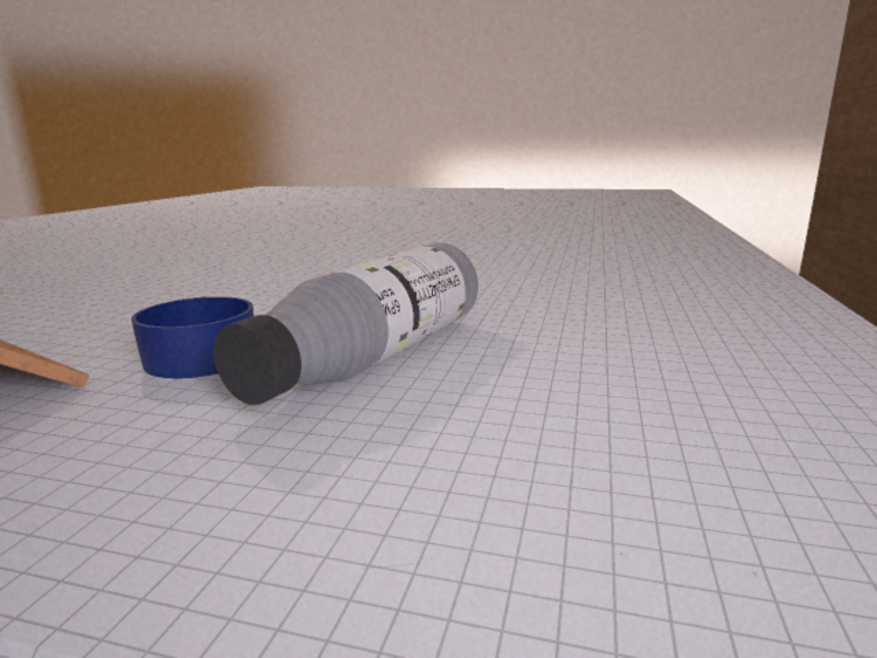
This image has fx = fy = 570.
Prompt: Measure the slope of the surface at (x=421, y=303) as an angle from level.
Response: 78°

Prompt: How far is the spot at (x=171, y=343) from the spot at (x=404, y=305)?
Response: 9.9 cm

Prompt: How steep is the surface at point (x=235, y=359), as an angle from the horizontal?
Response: 90°

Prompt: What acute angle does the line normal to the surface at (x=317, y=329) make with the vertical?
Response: 60°

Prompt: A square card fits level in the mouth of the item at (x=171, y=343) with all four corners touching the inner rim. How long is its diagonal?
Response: 4.8 cm

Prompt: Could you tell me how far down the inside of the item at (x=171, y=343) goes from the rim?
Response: 2.0 cm

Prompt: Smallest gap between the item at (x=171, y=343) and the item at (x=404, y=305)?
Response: 2.4 cm

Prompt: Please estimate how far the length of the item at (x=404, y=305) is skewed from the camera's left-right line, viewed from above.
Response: 60°

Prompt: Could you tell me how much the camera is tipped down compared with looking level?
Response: 18°

